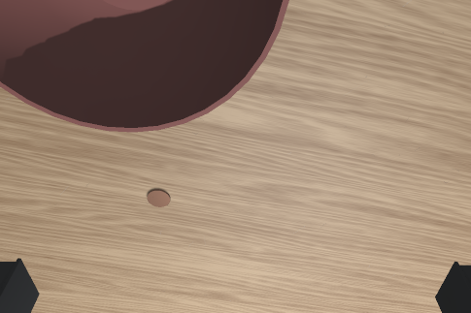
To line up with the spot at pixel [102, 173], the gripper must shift left.
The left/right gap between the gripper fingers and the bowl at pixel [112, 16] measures 0.079 m to the left.
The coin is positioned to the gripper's left.
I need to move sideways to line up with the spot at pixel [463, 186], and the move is 0.196 m to the right.
